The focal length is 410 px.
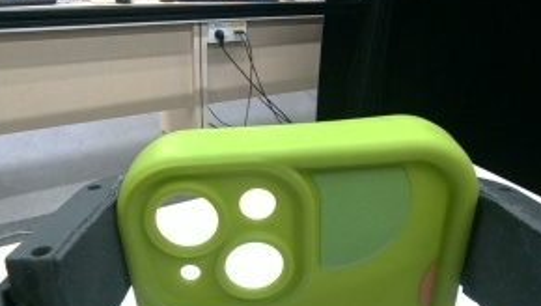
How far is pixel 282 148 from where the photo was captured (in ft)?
0.269

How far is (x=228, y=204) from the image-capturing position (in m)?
0.084

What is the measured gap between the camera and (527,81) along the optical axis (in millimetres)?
1079

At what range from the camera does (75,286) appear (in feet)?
0.224

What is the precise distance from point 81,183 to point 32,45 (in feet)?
2.177

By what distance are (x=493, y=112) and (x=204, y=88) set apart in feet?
3.577

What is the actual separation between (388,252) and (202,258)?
0.136 feet

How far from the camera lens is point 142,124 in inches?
95.12

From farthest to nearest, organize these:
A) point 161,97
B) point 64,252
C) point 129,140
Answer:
point 129,140 > point 161,97 > point 64,252

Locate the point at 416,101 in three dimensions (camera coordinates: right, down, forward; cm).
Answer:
(49.8, -17.3, 140.1)

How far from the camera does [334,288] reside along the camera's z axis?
0.091m

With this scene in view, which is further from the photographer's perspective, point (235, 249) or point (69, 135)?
point (69, 135)

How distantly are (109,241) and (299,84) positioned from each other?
1.896 meters

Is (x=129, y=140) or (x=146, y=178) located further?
(x=129, y=140)

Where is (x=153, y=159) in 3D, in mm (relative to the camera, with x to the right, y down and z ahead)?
(-23, 1, 81)

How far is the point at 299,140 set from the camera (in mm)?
84

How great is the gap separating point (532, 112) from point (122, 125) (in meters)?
2.038

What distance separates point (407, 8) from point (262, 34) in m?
0.620

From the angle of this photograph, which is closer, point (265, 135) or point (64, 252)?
point (64, 252)

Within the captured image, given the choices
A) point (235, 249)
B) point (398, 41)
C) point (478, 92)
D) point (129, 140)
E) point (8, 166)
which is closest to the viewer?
point (235, 249)

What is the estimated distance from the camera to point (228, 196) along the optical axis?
0.084 meters

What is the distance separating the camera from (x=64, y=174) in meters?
1.872

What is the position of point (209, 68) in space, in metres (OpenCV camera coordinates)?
(-0.256, -0.354, 1.707)
